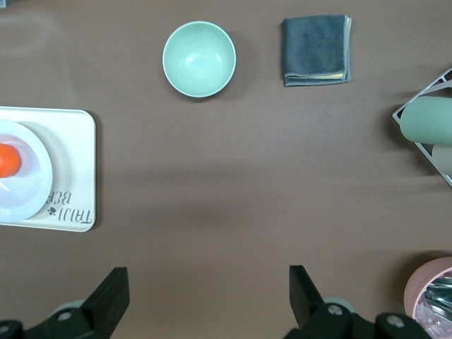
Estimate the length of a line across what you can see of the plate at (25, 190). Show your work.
Real span ≈ 20.5 cm
Edge pixels: (26, 128), (26, 218)
Span in the image = 218 - 128 = 90 px
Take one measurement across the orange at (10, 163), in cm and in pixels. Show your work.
Real span ≈ 6.4 cm
Edge pixels: (10, 145), (10, 175)
Span in the image = 175 - 145 = 30 px
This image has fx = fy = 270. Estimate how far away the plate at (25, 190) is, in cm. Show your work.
Distance = focal length · real span / span in the image = 270 · 20.5 / 90 = 61.5 cm
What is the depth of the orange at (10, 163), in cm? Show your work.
Distance = focal length · real span / span in the image = 270 · 6.4 / 30 = 57.6 cm
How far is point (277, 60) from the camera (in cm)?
53.1
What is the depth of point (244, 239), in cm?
57.4
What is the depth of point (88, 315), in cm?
11.0
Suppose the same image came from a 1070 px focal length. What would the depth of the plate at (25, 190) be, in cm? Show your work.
Distance = focal length · real span / span in the image = 1070 · 20.5 / 90 = 243.7 cm
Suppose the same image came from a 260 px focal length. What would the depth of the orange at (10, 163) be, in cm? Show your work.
Distance = focal length · real span / span in the image = 260 · 6.4 / 30 = 55.5 cm
